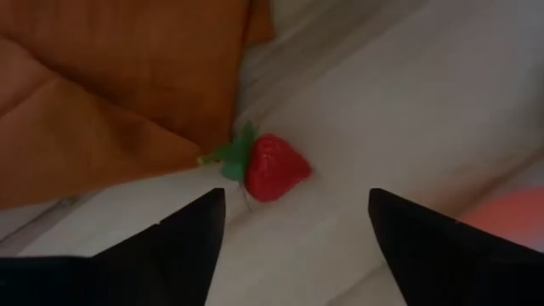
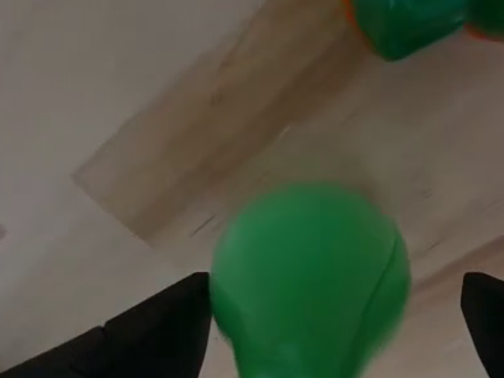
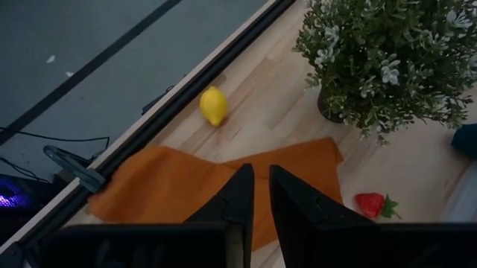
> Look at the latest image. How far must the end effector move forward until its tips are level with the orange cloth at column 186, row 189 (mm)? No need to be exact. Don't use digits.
One hundred eighty millimetres
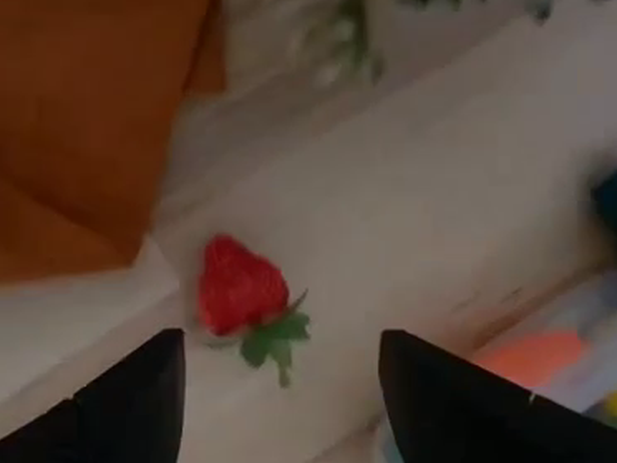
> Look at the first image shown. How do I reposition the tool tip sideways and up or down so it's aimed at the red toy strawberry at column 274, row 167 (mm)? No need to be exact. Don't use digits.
Left by ten millimetres / up by six millimetres
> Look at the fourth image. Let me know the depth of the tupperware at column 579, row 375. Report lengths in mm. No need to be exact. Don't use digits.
One hundred sixty-six millimetres
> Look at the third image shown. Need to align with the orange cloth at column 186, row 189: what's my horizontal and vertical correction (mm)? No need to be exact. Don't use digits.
Left by eighty-two millimetres / down by one hundred twenty-one millimetres
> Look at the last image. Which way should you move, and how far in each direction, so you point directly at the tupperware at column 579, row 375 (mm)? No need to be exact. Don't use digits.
Right by ninety-seven millimetres / down by thirty-four millimetres
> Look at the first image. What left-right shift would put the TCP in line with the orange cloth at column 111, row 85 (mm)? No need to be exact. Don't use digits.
Left by eighty-seven millimetres
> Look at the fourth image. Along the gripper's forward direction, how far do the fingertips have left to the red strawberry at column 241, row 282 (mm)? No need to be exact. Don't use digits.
Sixty-seven millimetres
